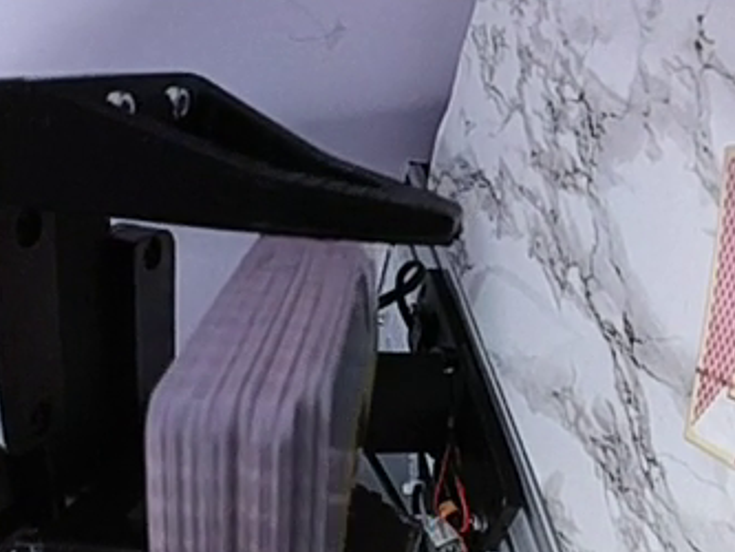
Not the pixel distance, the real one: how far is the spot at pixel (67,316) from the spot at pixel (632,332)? Roughly 0.217 metres.
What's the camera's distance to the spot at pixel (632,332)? The camera is 0.286 metres from the spot at pixel (632,332).
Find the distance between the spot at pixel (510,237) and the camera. That's 0.408 metres.
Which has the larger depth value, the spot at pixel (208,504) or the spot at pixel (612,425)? It would be the spot at pixel (612,425).
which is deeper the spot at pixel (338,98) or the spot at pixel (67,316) The spot at pixel (338,98) sits farther back.
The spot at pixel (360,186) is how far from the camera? The spot at pixel (360,186) sits about 0.129 metres away.
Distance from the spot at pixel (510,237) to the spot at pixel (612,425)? Looks like 0.141 metres.
